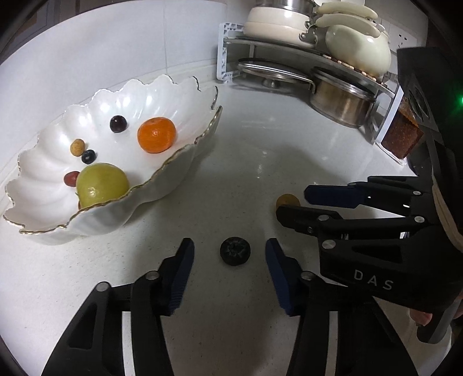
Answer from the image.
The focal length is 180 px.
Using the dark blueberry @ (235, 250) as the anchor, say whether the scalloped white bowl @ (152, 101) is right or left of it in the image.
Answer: left
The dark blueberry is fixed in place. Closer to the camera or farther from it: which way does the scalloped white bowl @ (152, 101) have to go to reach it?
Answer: closer
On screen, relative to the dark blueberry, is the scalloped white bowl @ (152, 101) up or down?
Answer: up
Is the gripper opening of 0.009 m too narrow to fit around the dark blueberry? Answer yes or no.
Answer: Yes.
